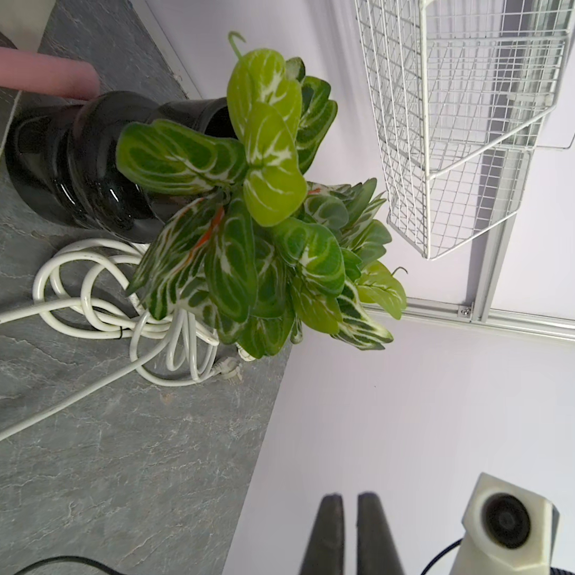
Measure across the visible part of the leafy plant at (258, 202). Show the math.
True span ~ 15.1 cm
Opposite edges: (246, 53), (271, 354)
Apparent span = sqrt((271 - 246)**2 + (354 - 53)**2) = 302 px
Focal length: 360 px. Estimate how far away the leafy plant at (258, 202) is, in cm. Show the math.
Distance = focal length * true span / apparent span = 360 * 15.1 / 302 = 18.0 cm
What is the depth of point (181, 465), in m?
0.491
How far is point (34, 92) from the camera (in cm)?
25.2
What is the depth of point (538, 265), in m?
0.593
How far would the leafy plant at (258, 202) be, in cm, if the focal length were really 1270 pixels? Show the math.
Distance = focal length * true span / apparent span = 1270 * 15.1 / 302 = 63.5 cm
